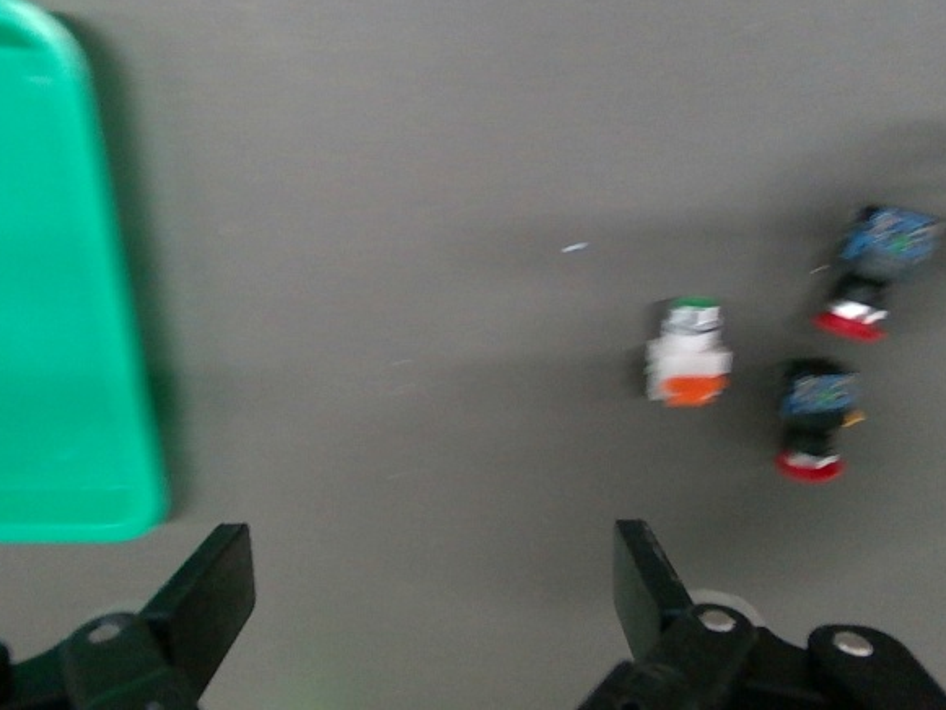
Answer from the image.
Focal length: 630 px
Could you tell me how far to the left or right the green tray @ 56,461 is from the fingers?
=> Roughly 28.1 centimetres to the left for the green tray @ 56,461.
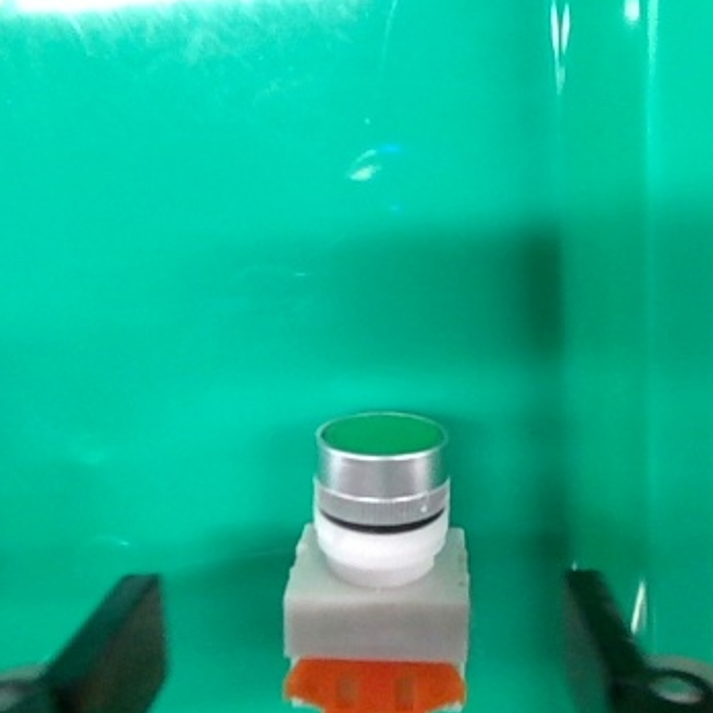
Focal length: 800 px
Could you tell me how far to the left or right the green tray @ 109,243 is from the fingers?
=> Roughly 5.3 centimetres to the left for the green tray @ 109,243.
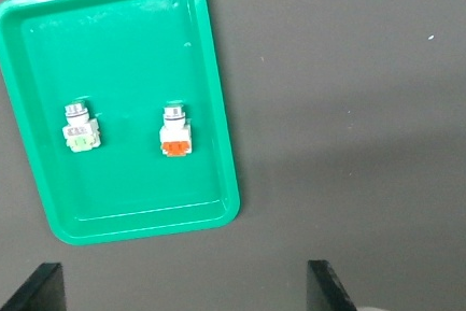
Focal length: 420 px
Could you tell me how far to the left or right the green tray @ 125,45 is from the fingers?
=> Roughly 10.1 centimetres to the left for the green tray @ 125,45.
